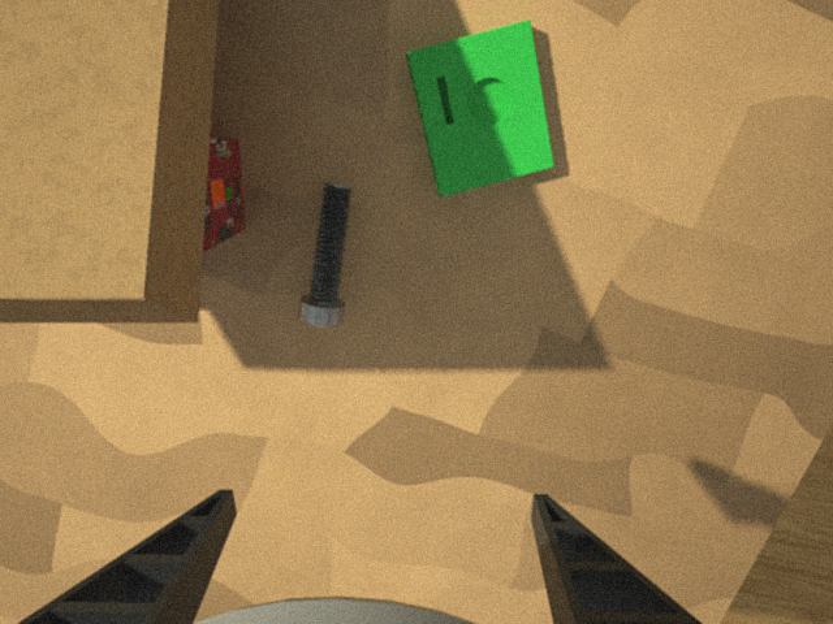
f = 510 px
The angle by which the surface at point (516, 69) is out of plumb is 90°.
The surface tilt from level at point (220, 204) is 90°.
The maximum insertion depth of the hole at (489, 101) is 0.4cm.
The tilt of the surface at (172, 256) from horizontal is 90°.
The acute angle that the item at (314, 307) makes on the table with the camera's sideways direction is 80°.
